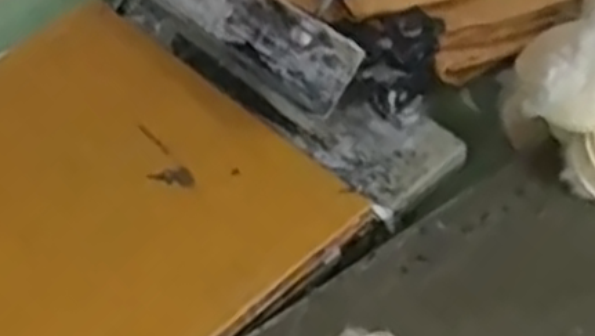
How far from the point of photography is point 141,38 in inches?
32.94

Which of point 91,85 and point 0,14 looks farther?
point 0,14

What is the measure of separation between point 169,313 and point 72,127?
19.6 centimetres

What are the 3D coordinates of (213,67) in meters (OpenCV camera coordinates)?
(-0.075, -0.089, 0.818)

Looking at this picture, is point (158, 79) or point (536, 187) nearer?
point (536, 187)

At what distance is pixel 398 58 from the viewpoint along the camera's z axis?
675 millimetres

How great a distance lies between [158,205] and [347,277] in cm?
16.2

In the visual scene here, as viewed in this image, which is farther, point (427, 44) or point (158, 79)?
point (158, 79)

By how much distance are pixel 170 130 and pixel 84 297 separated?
169 millimetres

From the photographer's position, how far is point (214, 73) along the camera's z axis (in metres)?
0.817

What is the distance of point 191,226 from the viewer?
0.695m

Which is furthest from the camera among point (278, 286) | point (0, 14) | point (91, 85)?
point (0, 14)

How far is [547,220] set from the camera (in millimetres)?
678

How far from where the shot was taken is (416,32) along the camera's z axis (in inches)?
26.47

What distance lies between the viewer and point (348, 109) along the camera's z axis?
29.91 inches

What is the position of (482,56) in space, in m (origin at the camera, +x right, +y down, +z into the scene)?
(0.146, -0.088, 0.738)

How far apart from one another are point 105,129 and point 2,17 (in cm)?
26.2

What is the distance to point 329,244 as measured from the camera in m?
0.676

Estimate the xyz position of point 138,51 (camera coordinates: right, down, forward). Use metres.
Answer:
(-0.143, -0.104, 0.823)

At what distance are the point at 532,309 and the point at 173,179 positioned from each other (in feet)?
0.950

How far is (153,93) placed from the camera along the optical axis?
2.588 ft

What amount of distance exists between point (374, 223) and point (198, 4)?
0.246 m

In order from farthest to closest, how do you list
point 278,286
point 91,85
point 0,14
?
1. point 0,14
2. point 91,85
3. point 278,286
